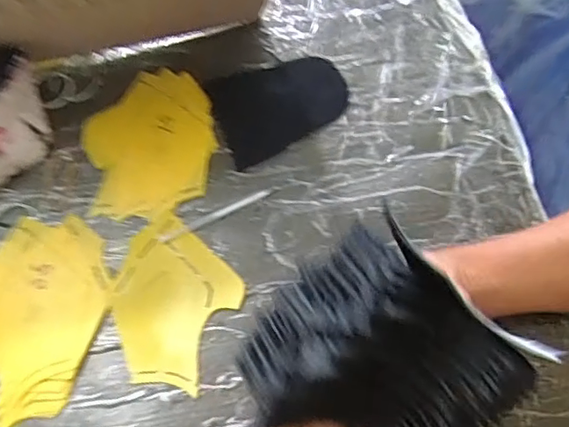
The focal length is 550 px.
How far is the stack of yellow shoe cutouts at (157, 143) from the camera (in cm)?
51.0
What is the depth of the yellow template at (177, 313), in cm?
45.0
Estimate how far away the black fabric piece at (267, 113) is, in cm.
52.2
